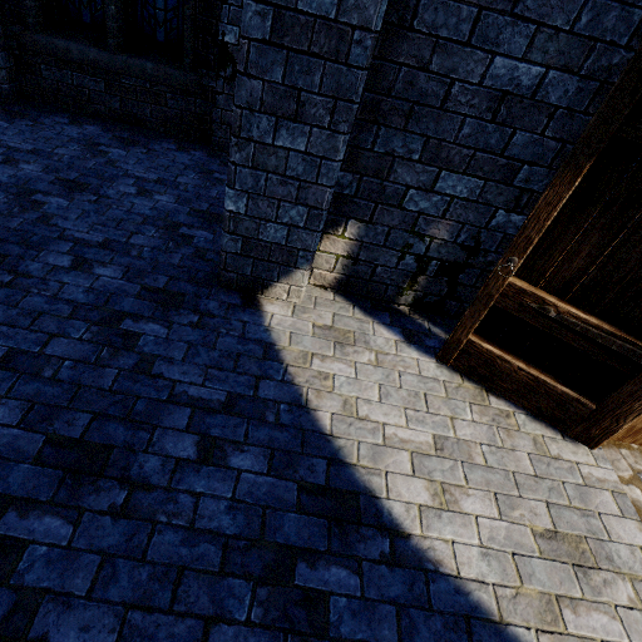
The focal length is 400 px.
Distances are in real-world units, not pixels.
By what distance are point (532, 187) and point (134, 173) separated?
167 inches

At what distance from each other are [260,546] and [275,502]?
0.25 meters

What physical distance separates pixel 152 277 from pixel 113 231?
0.82 meters

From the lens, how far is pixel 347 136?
278 cm

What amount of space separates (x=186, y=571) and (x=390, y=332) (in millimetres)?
2494

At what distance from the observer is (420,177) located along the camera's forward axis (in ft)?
10.6

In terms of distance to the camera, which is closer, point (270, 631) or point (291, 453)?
point (270, 631)

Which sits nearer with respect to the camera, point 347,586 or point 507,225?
point 347,586

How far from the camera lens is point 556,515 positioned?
8.98 feet

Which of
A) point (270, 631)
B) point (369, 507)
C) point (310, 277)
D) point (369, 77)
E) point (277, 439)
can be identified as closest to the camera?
point (270, 631)

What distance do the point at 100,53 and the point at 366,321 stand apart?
5.01m

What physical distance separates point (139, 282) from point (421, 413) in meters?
2.56

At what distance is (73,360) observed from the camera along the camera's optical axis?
2625mm

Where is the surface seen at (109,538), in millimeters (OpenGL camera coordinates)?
(-1071, -1101, -1924)

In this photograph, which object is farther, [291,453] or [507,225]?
[507,225]

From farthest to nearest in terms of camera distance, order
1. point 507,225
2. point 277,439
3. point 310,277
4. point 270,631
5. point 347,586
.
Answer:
point 310,277, point 507,225, point 277,439, point 347,586, point 270,631

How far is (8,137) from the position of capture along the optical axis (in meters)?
4.67

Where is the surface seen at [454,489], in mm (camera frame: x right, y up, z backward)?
(865, -1108, -2677)

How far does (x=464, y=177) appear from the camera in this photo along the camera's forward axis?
10.6ft

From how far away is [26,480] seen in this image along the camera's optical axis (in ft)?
6.59

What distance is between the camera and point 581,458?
10.4ft

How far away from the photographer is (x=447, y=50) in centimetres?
270

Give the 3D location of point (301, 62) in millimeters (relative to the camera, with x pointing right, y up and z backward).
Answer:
(-127, 1573, -2480)
